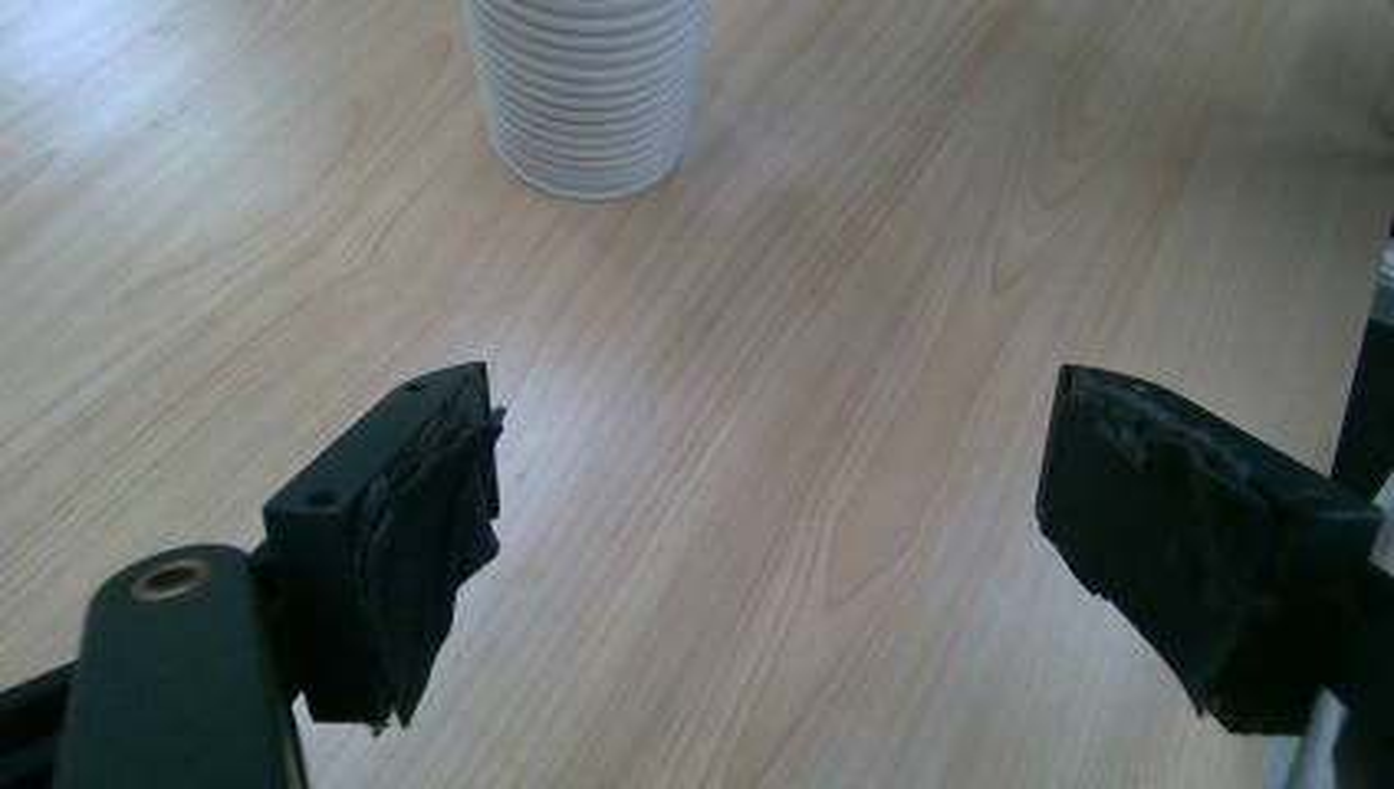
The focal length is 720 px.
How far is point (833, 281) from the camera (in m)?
0.25
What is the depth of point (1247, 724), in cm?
7.1
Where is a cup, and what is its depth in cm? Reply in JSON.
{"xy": [586, 64], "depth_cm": 19.3}
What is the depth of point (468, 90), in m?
0.26
